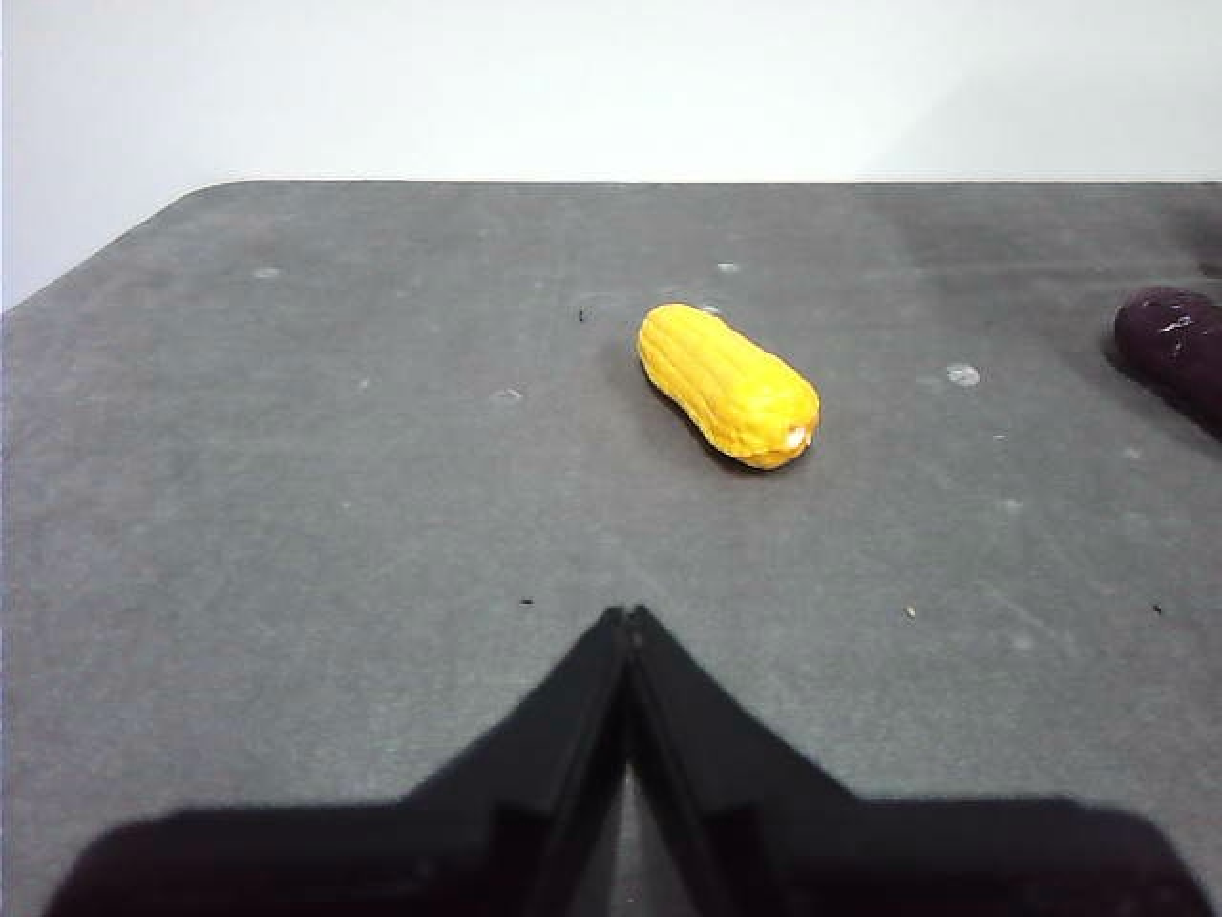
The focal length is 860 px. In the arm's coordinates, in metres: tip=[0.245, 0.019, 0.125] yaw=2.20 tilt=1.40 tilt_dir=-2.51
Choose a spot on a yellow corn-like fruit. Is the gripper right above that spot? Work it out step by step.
Yellow corn-like fruit: pixel (726, 384)
Spot straight below the gripper: below the picture
Error right in the picture ≈ 0.043 m
Error up in the picture ≈ 0.242 m
Picture right, in the arm's axes = (cos(yaw), sin(yaw)) = (cos(2.20), sin(2.20)) = (-0.589, 0.808)
Picture up, in the arm's axes = (-sin(yaw), cos(yaw)) = (-0.808, -0.589)
Move = error right × picture right + error up × picture up = 0.043 × (-0.589, 0.808) + 0.242 × (-0.808, -0.589) = (-0.221, -0.108) m
Target = tip + move = (0.245, 0.019) + (-0.221, -0.108) = (0.024, -0.089) m
Distance to move = √((-0.221)² + (-0.108)²) = 0.246 m
Lined up (within 0.02 m)? 0.246 ≥ 0.02, so no
